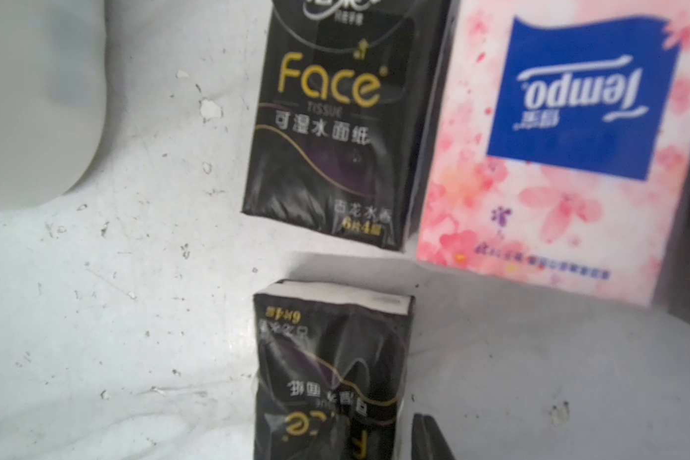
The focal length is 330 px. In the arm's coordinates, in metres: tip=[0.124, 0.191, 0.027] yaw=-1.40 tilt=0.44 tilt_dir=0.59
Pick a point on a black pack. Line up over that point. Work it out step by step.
Black pack: pixel (329, 360)
Spot straight below the gripper: (383, 435)
Error right in the image ≈ -0.015 m
Error up in the image ≈ 0.022 m
Image right, in the arm's axes = (cos(yaw), sin(yaw)) = (cos(-1.40), sin(-1.40)) = (0.170, -0.985)
Image up, in the arm's axes = (-sin(yaw), cos(yaw)) = (0.985, 0.170)
Move = error right * image right + error up * image up = -0.015 * (0.170, -0.985) + 0.022 * (0.985, 0.170) = (0.019, 0.019) m
Target = tip + move = (0.124, 0.191) + (0.019, 0.019) = (0.143, 0.210) m
Length of the move = sqrt(0.019^2 + 0.019^2) = 0.027 m
Lined up before the move (within 0.02 m)? 0.027 >= 0.02, so no
